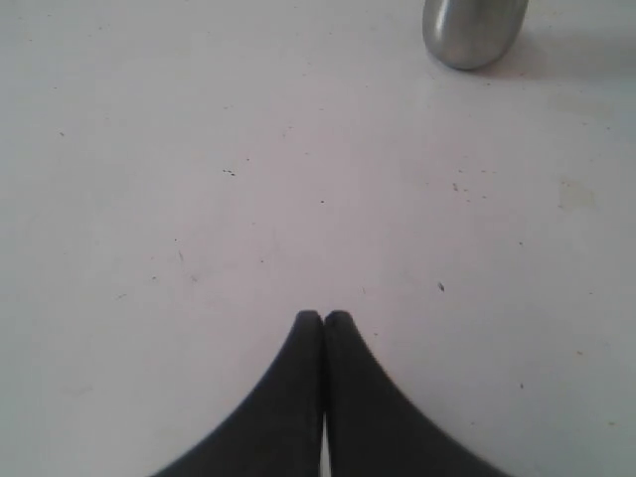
1. distance from camera to the cup near (475, 30)? Roughly is fine.
~0.36m
2. distance from camera to the spot at pixel (64, 56)? Roughly is fine.
~0.41m
3. please estimate depth for the spot at pixel (43, 87)
Roughly is fine.
~0.38m
4. the camera and the spot at pixel (82, 80) more than 0.6m apart?
No
5. How much farther from the viewer is the spot at pixel (599, 80) than the spot at pixel (343, 212)? Roughly is fine.
~0.10m
